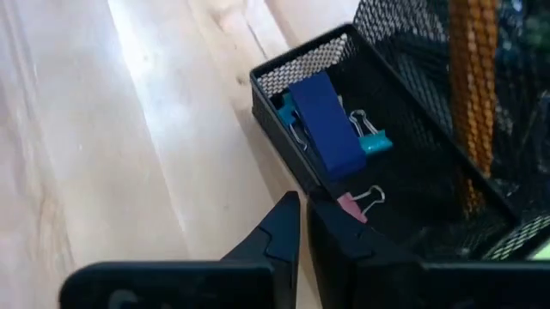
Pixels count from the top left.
[request] What's the depth of pixel column 68, row 239 in this frame (inches)?
[reply] 4.8
[request] the small pink binder clip further than 9 in from cam
(yes/no)
If something is missing from the image, reply None.
[reply] No.
[request] quick q: pixel column 149, row 218 under 3.1 in from the cam? (yes/no)
[reply] No.
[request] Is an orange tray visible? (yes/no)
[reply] No.
